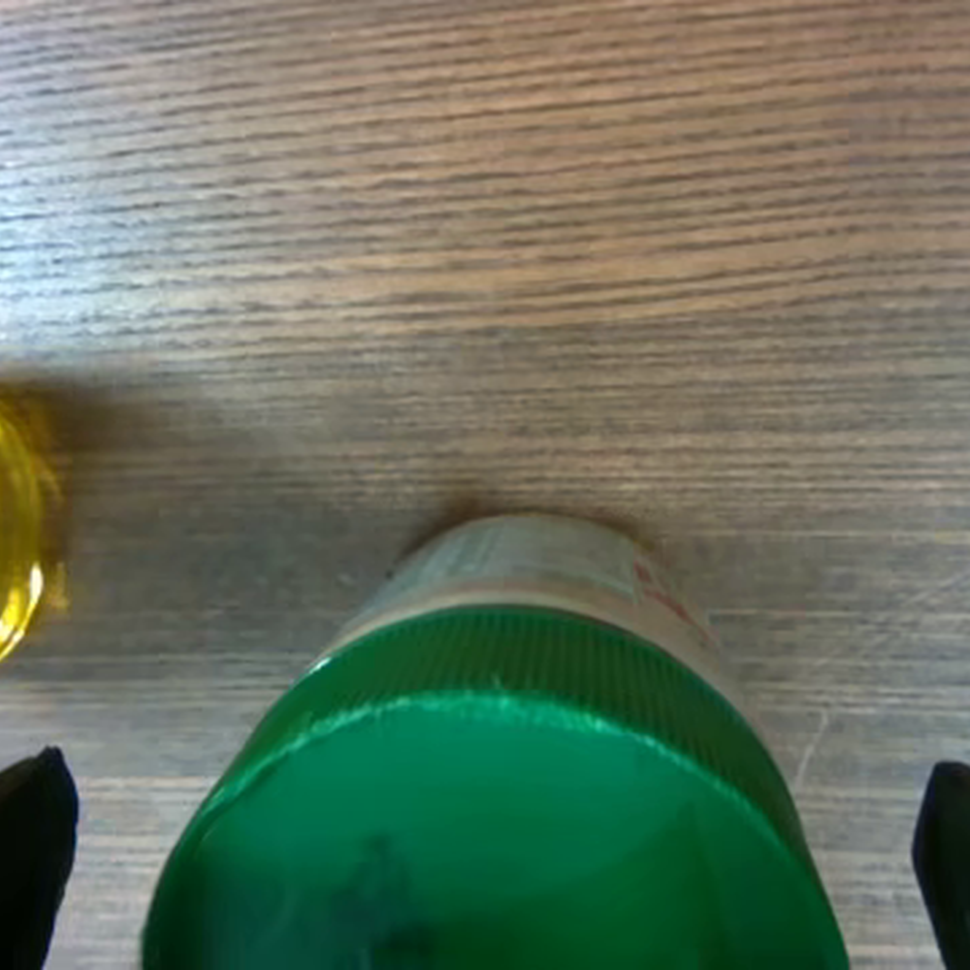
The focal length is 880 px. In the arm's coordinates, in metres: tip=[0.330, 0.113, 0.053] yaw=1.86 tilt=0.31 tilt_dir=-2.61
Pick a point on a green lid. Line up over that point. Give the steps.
Green lid: pixel (499, 798)
Where the gripper would land: (493, 803)
Gap right in the image ≈ 0.002 m
Gap up in the image ≈ 0.010 m
Image right, in the arm's axes = (cos(yaw), sin(yaw)) = (cos(1.86), sin(1.86)) = (-0.285, 0.958)
Image up, in the arm's axes = (-sin(yaw), cos(yaw)) = (-0.958, -0.285)
Move = gap right × image right + gap up × image up = 0.002 × (-0.285, 0.958) + 0.010 × (-0.958, -0.285) = (-0.010, -0.001) m
Target = tip + move = (0.330, 0.113) + (-0.010, -0.001) = (0.320, 0.112) m
Distance to move = √((-0.010)² + (-0.001)²) = 0.010 m
Lined up already (within 0.02 m)? 0.010 < 0.02, so yes
